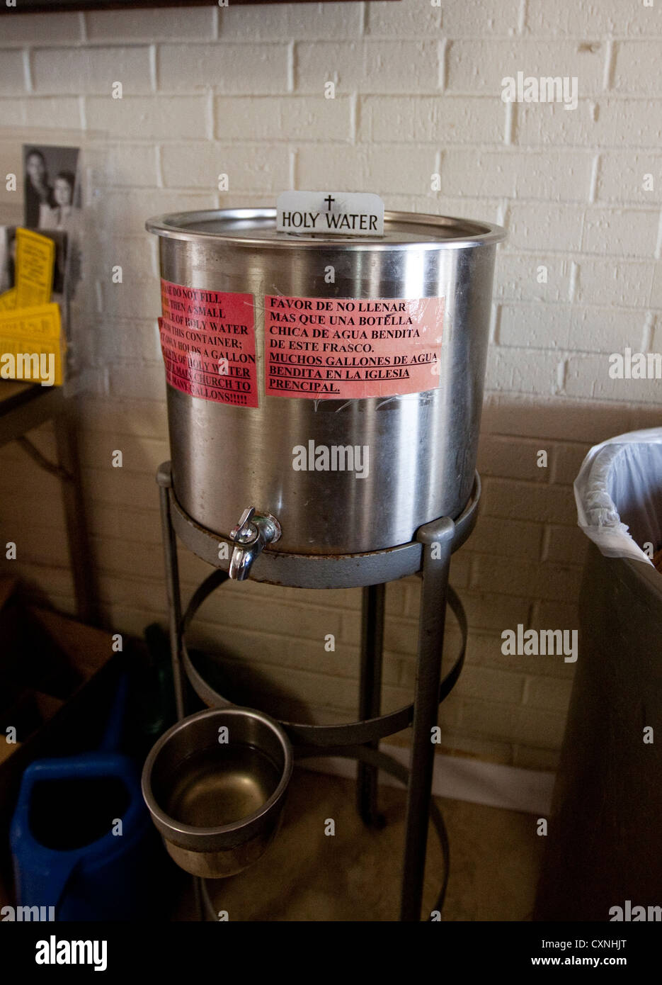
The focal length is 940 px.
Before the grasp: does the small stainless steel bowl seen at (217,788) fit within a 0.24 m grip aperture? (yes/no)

yes

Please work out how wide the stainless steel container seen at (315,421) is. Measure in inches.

12.6 in

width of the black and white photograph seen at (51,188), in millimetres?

79 mm

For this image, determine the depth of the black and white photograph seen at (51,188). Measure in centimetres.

140.5 cm

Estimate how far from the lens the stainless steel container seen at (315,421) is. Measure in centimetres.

93.1 cm

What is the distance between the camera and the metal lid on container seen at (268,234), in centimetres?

105.3 cm

